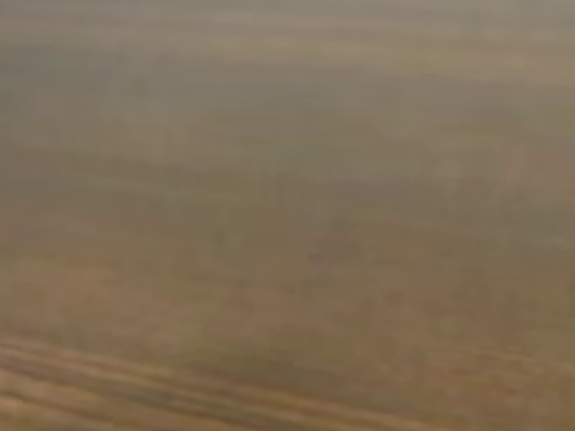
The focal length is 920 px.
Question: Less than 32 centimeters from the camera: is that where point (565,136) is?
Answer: nope

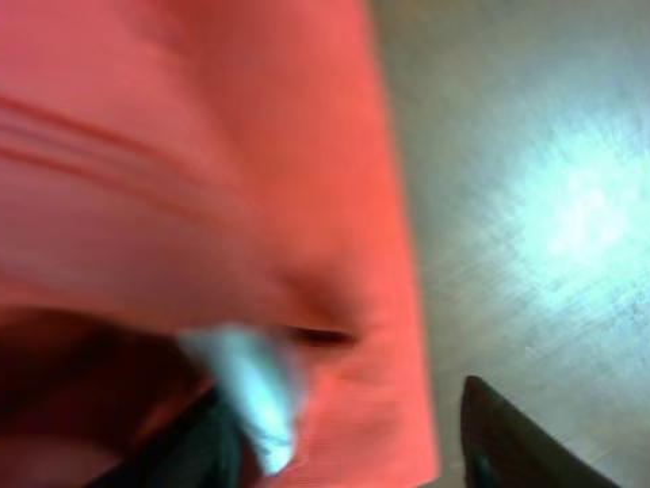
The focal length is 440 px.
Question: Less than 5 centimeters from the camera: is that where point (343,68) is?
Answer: nope

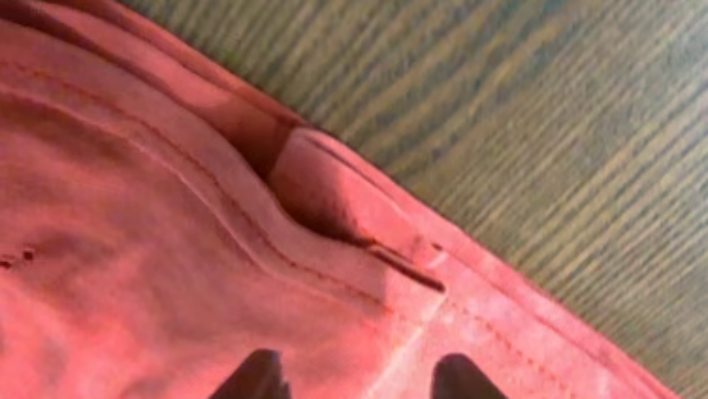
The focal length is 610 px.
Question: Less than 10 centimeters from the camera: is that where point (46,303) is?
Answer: nope

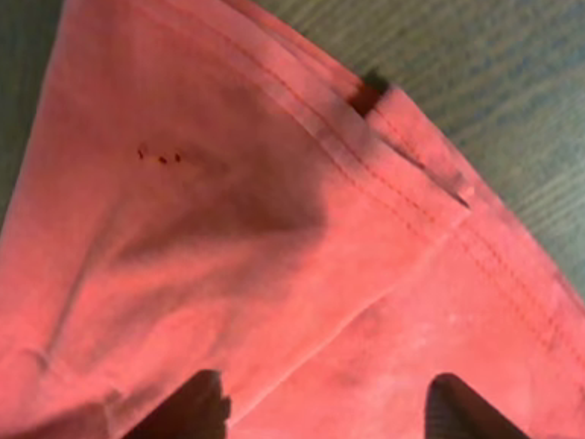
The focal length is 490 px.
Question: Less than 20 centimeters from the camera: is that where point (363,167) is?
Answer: yep

